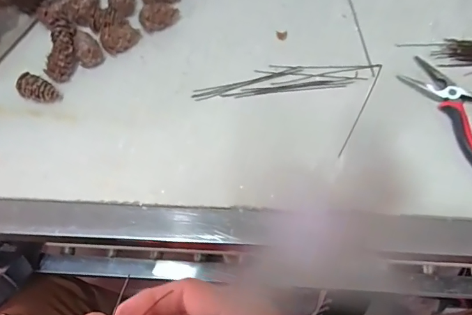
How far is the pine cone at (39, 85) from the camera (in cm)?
36.8
